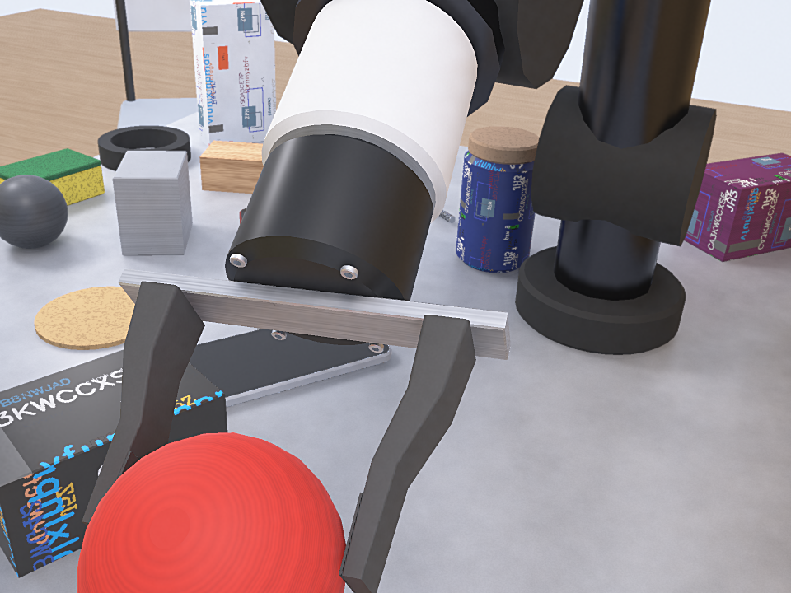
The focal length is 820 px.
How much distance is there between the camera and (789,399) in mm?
597

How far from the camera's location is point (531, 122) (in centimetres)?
417.9

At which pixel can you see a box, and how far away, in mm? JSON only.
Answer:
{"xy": [233, 69], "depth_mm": 987}

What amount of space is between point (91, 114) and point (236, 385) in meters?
3.766

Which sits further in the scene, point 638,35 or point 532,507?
point 638,35

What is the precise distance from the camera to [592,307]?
632 mm

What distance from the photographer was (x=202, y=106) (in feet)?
3.304

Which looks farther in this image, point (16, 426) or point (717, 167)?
point (717, 167)

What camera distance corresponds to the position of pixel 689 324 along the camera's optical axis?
686 mm

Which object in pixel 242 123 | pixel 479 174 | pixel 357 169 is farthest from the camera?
pixel 242 123

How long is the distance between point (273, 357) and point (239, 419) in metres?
0.066

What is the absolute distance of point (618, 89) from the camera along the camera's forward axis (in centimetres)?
56.1

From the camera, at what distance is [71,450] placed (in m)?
0.417

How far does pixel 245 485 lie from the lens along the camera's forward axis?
188 millimetres

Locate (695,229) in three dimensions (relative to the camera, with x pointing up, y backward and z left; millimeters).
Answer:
(67, -820, -301)

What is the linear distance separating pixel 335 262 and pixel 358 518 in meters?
0.071

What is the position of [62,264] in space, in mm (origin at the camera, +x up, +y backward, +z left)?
(28, -728, 297)

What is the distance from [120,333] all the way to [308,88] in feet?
1.375
